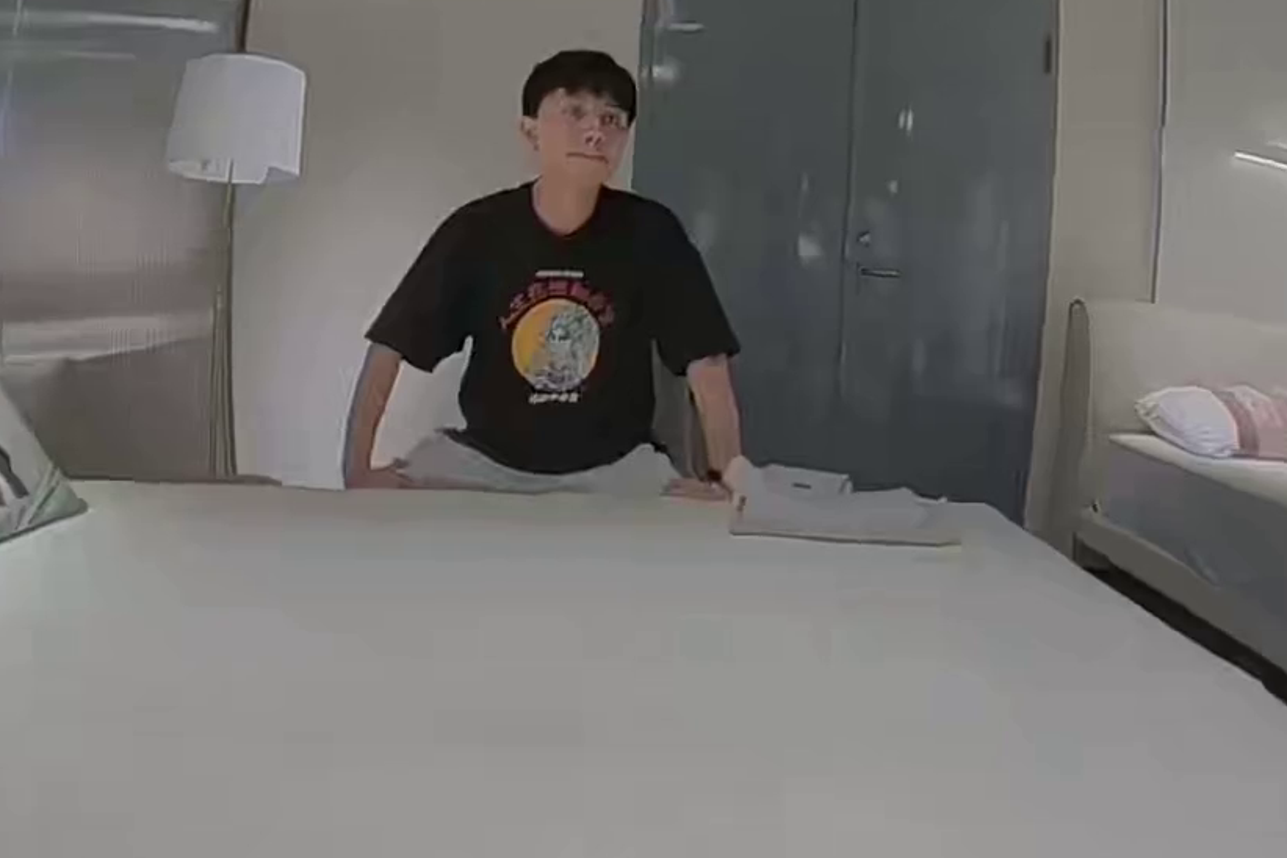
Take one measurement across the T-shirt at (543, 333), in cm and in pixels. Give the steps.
Real span ≈ 52.0 cm
Edges: (464, 413), (666, 210)
Apparent span = sqrt((666 - 464)^2 + (413 - 210)^2) = 286 px
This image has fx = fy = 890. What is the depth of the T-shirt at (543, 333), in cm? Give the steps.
Depth = focal length * real span / apparent span = 890 * 52.0 / 286 = 161.8 cm
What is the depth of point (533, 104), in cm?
139.3
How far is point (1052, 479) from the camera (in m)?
3.08
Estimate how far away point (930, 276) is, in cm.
289.9
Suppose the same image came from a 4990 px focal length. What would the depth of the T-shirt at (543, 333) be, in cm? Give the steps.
Depth = focal length * real span / apparent span = 4990 * 52.0 / 286 = 907.3 cm
